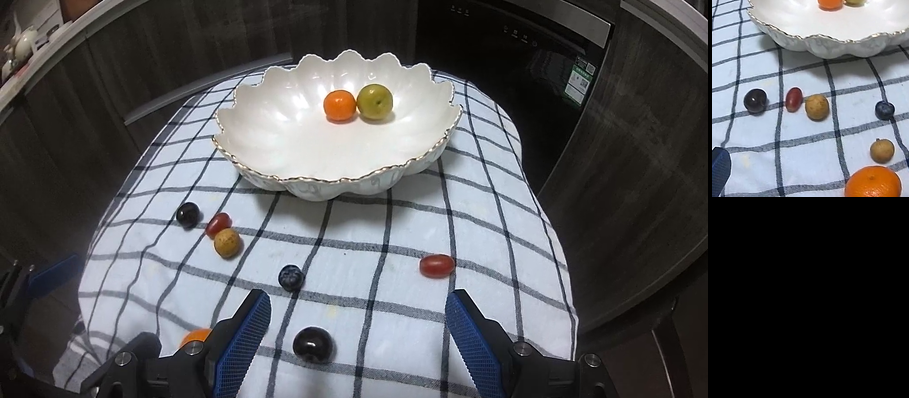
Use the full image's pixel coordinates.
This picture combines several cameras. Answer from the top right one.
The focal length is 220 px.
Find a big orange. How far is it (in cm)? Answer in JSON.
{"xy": [873, 191], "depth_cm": 14.9}
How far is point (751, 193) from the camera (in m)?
0.181
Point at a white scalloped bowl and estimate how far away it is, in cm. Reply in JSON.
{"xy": [788, 22], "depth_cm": 35.4}
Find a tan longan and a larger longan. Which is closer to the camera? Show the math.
Tan longan: at (882, 150), depth: about 19.0 cm
Larger longan: at (817, 107), depth: about 22.5 cm
Compare the depths: 19.0 < 22.5
Closer to the camera: tan longan
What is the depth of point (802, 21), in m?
0.358
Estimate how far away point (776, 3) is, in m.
0.362
